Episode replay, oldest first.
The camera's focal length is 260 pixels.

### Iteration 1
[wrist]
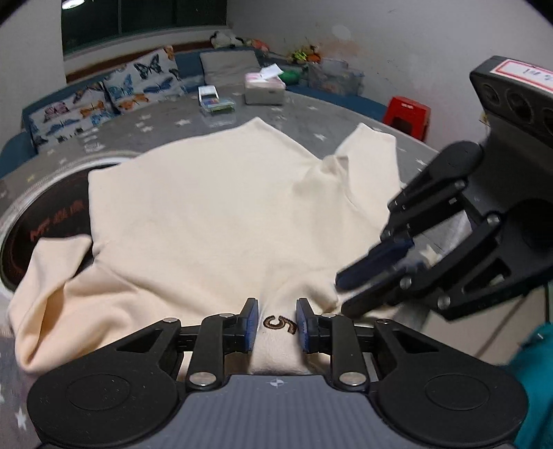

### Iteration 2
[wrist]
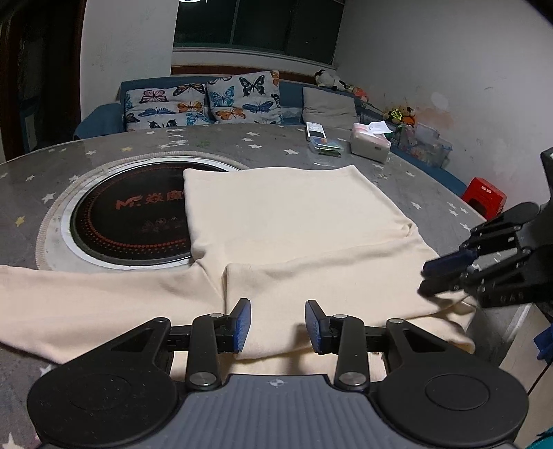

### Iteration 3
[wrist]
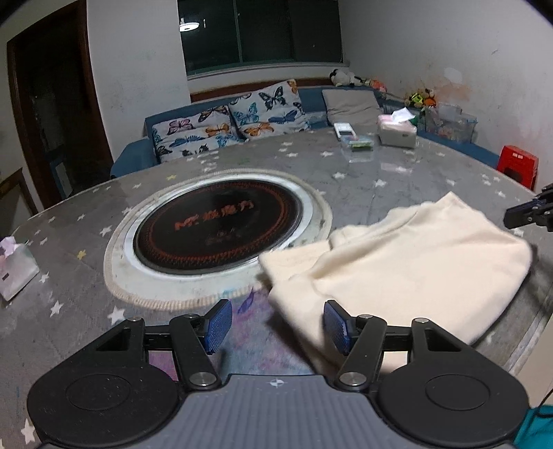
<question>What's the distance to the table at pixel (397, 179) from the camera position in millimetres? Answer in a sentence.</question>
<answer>The table at pixel (397, 179) sits about 381 mm away.</answer>
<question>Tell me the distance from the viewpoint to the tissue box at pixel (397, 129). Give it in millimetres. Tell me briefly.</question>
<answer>Estimated at 506 mm.</answer>
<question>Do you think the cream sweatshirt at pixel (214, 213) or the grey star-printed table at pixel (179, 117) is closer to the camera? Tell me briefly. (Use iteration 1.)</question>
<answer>Looks like the cream sweatshirt.</answer>
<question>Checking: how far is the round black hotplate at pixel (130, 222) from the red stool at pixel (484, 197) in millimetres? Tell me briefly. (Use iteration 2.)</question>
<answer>Somewhere around 1962 mm.</answer>
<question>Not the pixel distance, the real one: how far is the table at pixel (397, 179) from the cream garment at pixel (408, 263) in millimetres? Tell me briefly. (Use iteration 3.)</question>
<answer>Looks like 228 mm.</answer>
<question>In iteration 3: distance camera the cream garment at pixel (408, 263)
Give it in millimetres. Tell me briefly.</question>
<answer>Close to 206 mm.</answer>
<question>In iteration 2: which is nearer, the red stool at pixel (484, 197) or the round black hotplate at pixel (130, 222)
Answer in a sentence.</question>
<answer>The round black hotplate is nearer the lens.</answer>
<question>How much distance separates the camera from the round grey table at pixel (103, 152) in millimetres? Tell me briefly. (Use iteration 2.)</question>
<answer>388 mm, roughly.</answer>
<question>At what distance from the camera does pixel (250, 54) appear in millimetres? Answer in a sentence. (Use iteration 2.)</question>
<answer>It's 2129 mm away.</answer>
